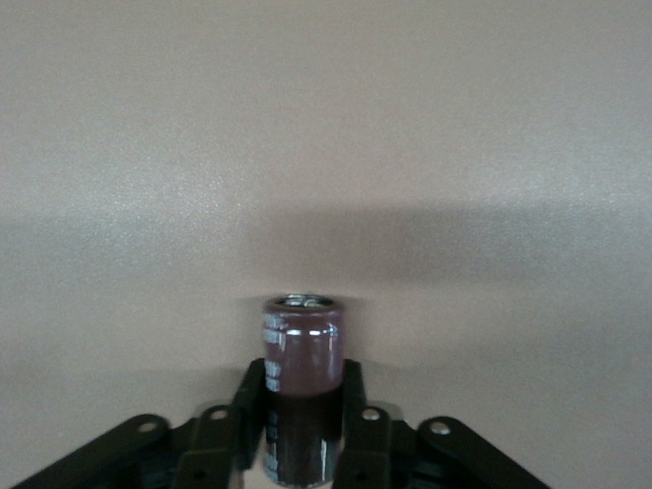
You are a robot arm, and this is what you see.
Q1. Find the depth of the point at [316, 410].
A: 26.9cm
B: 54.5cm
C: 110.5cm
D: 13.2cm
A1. D

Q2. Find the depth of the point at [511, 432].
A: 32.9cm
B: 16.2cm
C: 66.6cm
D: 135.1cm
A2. B

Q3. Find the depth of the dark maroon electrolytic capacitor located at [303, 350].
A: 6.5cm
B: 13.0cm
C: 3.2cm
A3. B

